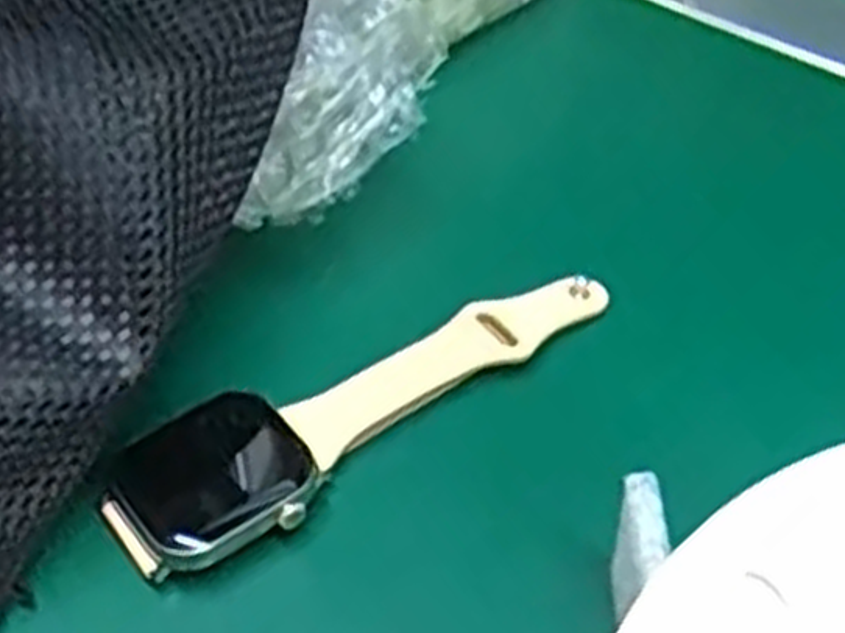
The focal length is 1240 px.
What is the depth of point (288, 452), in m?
0.285
